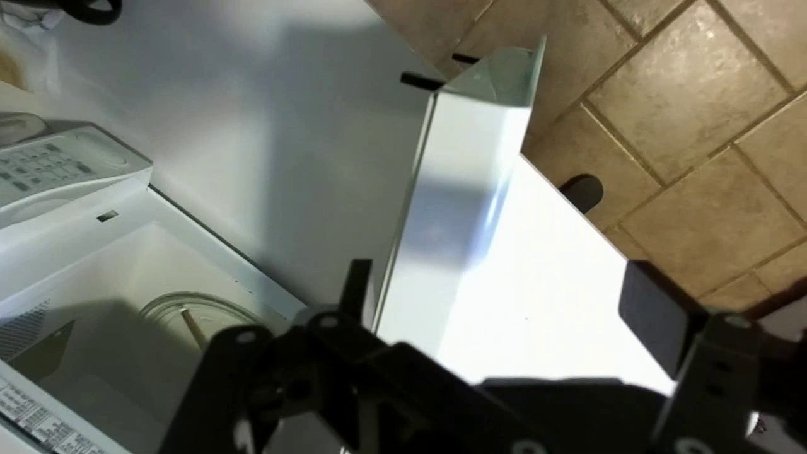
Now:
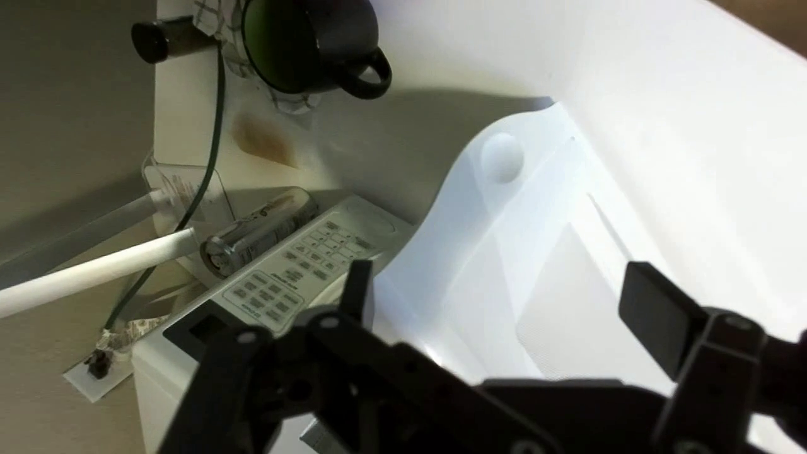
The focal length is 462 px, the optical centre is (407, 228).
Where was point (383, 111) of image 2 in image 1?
[120, 47]
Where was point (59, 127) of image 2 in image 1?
out of view
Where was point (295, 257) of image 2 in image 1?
out of view
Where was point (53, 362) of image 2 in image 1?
out of view
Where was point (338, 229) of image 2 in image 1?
[59, 151]
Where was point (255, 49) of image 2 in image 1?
out of view
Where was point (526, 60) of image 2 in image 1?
[241, 22]
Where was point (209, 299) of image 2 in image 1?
out of view
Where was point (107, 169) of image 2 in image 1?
out of view
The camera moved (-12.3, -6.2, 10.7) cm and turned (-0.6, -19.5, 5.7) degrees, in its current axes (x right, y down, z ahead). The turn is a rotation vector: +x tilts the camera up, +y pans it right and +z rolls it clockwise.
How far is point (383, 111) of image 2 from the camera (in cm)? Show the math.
Match in image 1: (120, 47)
Lens distortion: small
Corrected for the turn = (120, 47) rotated by (0.6, 19.5, -5.7) degrees = (291, 85)
Disparity in x = 291 - 383 = -92 px
Pixels from centre = 291 - 407 = -116 px
Depth = (focal length · move right - pixels from centre · move ahead) / disparity = (462 · (-12.3) - (-116) · 10.7) / (-92) = (-5682.6 - (-1241.2)) / (-92) = -4441.4 / (-92) = 48.3 cm
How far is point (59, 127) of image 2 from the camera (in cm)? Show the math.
Match in image 1: out of view, so can't triangulate
Depth ≈ 128.2 cm
